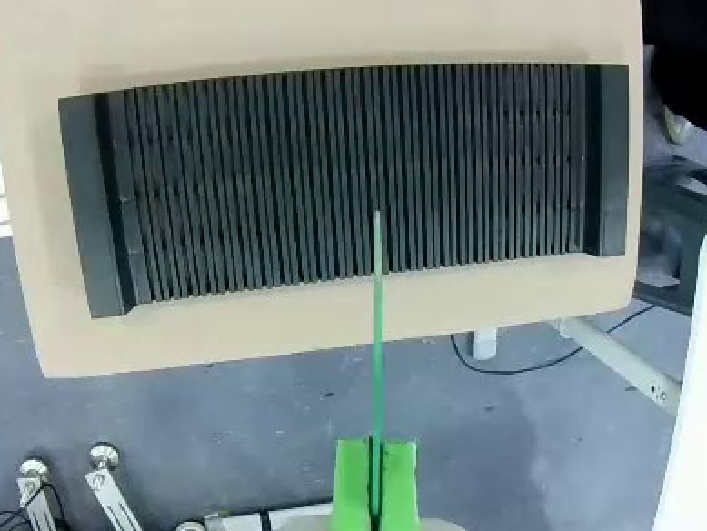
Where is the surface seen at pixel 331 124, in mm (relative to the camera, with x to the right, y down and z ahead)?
(-18, -115, 522)

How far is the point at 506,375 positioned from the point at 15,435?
50.62 inches

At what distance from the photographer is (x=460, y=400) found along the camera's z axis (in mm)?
1667

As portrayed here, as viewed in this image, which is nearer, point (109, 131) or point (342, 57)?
point (109, 131)

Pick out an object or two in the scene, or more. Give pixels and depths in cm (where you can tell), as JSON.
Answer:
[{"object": "thin green BCB", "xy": [378, 357]}, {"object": "ribbed rack", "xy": [355, 179], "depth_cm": 53.8}]

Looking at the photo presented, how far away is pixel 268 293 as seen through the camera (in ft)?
1.85

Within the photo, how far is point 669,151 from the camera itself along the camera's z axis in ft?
5.23

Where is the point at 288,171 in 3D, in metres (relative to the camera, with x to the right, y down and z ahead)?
(-0.053, -0.076, 0.525)

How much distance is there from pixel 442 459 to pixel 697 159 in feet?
3.61

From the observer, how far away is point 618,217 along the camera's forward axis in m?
0.57

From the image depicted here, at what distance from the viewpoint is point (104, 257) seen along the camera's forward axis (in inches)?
19.24

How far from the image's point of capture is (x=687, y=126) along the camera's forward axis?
1532mm

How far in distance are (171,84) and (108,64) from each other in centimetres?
6.3

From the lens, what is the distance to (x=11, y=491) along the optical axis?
147.8 cm

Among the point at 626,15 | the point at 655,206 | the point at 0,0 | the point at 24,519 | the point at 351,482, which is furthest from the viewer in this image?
the point at 24,519

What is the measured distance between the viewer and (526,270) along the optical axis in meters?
0.61

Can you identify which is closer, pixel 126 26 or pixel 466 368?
pixel 126 26

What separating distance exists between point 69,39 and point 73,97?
2.80 inches
